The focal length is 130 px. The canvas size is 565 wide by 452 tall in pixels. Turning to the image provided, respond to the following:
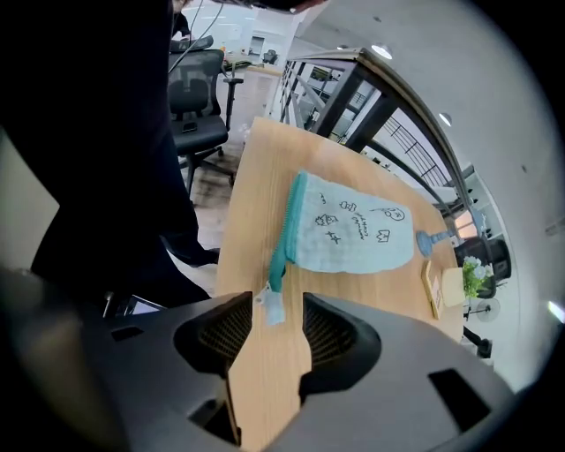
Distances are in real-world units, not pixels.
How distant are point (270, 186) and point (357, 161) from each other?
272mm

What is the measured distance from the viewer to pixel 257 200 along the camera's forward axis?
0.545 feet

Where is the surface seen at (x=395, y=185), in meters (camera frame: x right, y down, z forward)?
(0.369, -0.135, 0.337)

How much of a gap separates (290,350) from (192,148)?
823 millimetres

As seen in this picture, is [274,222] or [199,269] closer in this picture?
[274,222]

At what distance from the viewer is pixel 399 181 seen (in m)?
0.373

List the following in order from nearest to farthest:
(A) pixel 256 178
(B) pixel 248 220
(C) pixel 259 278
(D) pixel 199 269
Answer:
(C) pixel 259 278, (B) pixel 248 220, (A) pixel 256 178, (D) pixel 199 269

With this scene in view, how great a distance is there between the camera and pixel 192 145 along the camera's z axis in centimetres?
53.2

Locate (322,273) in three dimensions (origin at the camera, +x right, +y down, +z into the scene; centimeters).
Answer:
(5.1, 5.6, 15.5)

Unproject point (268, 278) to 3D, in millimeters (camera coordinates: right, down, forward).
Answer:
(-13, 53, 132)

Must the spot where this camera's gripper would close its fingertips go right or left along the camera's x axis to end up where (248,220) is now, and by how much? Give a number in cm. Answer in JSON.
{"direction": "left", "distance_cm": 3.1}

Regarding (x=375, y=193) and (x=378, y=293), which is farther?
(x=375, y=193)

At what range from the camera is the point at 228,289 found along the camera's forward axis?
0.119m

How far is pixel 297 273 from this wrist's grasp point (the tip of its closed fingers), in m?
0.049

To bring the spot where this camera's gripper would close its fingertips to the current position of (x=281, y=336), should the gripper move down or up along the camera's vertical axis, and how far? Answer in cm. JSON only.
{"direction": "down", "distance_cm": 6.0}

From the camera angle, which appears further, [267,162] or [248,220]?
[267,162]

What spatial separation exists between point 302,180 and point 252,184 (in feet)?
0.230

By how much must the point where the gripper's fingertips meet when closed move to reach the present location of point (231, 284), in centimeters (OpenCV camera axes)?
(-4.2, 0.3, 1.5)

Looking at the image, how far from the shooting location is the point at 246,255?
0.137 m

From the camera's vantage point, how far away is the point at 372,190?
0.859ft

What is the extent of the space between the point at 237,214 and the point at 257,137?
0.169m

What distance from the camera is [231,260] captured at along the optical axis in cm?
13.0

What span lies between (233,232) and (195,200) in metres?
1.018

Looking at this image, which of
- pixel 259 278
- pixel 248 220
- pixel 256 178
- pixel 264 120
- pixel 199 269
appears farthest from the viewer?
pixel 199 269

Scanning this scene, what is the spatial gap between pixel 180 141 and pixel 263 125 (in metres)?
0.581

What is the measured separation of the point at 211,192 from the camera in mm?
984

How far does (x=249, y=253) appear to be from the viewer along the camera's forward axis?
0.453ft
